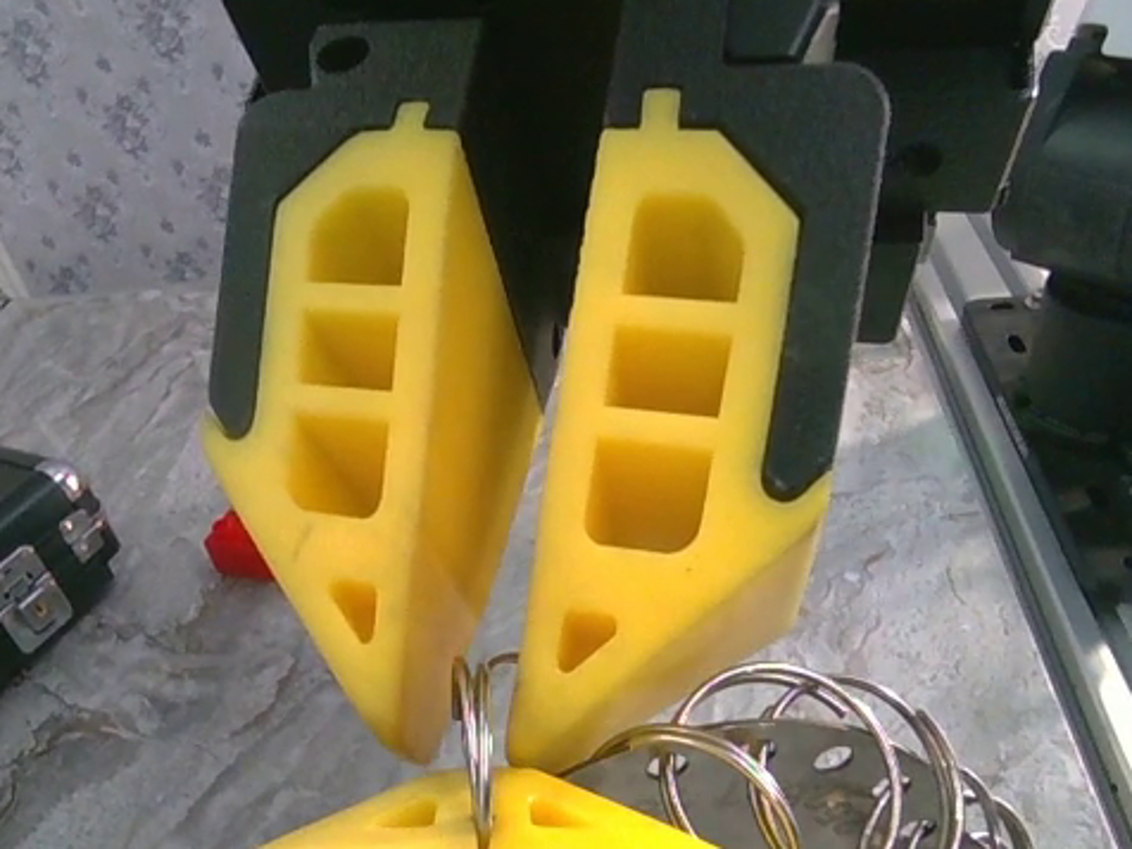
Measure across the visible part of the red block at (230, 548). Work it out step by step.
True span ≈ 2.8 cm
Edge pixels: (216, 524), (248, 579)
Apparent span = √((248 - 216)² + (579 - 524)²) = 64 px
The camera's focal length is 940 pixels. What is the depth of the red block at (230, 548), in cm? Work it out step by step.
Depth = focal length × true span / apparent span = 940 × 2.8 / 64 = 41.1 cm
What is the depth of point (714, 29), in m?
0.09
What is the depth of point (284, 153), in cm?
10.0
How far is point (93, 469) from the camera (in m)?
0.51
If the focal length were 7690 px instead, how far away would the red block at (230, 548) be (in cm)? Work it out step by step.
Depth = focal length × true span / apparent span = 7690 × 2.8 / 64 = 336.4 cm
